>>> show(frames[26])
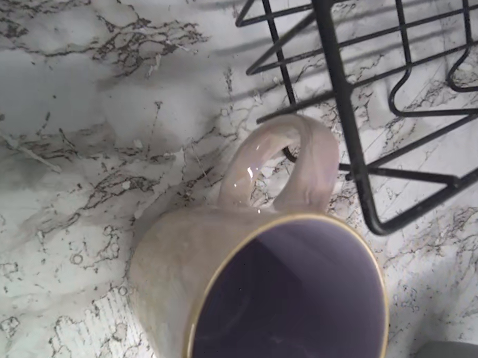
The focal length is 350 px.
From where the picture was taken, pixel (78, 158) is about 7.6 inches away.
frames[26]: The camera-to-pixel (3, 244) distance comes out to 6.9 inches.
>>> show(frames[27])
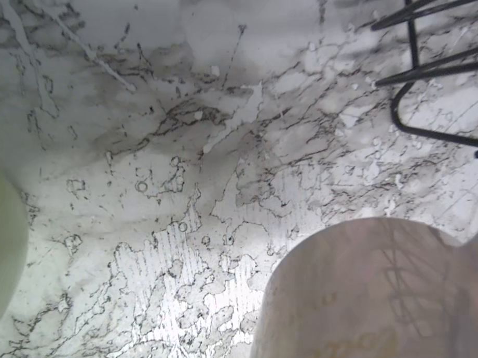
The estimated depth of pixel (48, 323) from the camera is 7.1 inches.
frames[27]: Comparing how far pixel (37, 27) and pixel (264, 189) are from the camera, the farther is pixel (264, 189).
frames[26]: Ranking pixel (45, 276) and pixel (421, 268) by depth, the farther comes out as pixel (421, 268).
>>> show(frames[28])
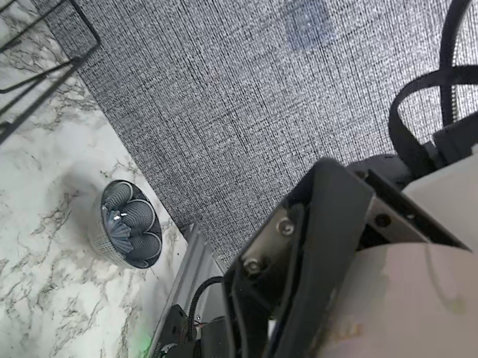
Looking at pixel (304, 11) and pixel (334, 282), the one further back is pixel (304, 11).
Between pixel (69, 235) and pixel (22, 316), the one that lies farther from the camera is pixel (69, 235).
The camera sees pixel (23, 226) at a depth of 14.6 inches.
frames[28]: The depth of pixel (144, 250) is 18.7 inches.
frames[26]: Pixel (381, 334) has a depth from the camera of 5.2 inches.
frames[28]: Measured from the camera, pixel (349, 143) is 24.9 inches away.
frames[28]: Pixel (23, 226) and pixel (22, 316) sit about 3.6 inches from each other.
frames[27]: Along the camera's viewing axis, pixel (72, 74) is 7.0 inches out.
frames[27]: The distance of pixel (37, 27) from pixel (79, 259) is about 4.2 inches.
